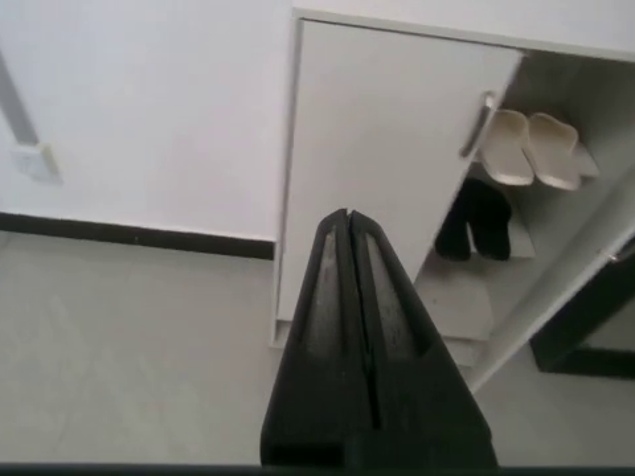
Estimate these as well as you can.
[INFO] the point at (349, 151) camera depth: 484 mm
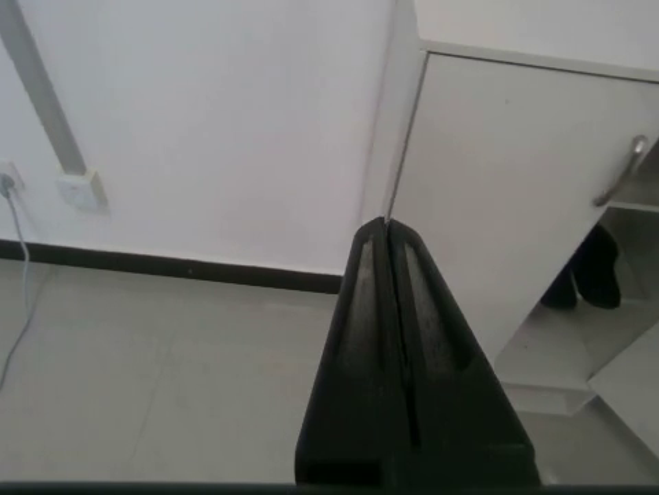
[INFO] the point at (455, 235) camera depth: 461 mm
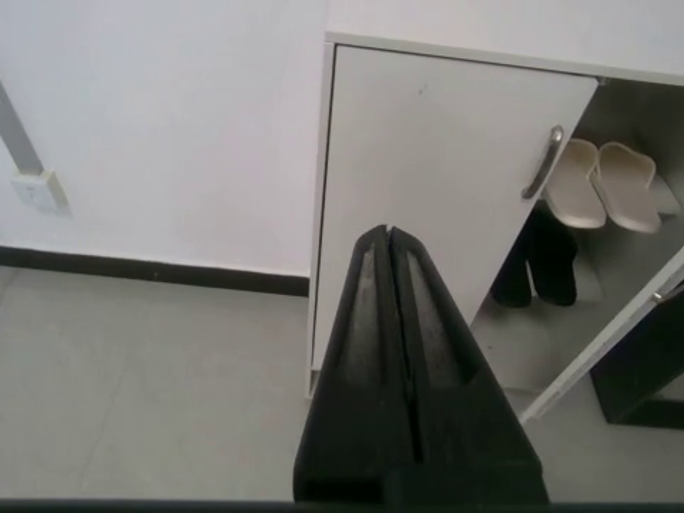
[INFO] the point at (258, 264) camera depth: 907 mm
